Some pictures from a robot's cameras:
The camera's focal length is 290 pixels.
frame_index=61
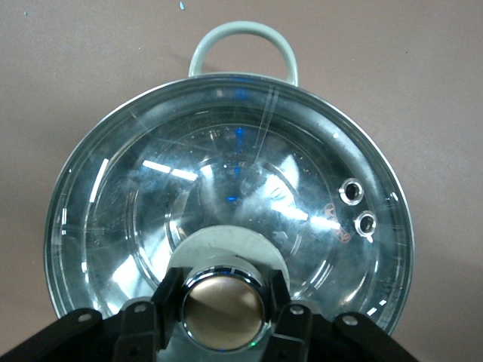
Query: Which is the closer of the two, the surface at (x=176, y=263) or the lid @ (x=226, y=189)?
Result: the surface at (x=176, y=263)
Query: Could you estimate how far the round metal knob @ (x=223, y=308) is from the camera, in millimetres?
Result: 133 millimeters
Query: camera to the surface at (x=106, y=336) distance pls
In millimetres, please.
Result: 106 millimeters
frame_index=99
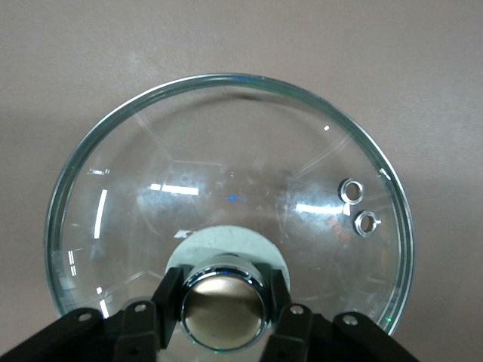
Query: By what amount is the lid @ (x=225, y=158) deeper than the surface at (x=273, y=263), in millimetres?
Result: 48 millimeters
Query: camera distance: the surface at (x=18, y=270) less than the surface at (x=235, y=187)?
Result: nope
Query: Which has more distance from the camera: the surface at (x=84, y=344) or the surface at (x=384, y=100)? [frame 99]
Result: the surface at (x=384, y=100)
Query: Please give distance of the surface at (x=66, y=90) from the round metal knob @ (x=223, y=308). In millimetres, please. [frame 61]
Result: 292 millimeters
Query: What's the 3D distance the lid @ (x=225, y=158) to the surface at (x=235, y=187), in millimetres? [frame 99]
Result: 21 millimeters
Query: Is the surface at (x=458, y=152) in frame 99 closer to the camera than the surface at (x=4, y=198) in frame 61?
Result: yep
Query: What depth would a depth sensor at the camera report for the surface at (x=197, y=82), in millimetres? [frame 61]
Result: 171 millimeters
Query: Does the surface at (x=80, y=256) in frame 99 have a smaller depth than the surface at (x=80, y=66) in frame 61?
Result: yep
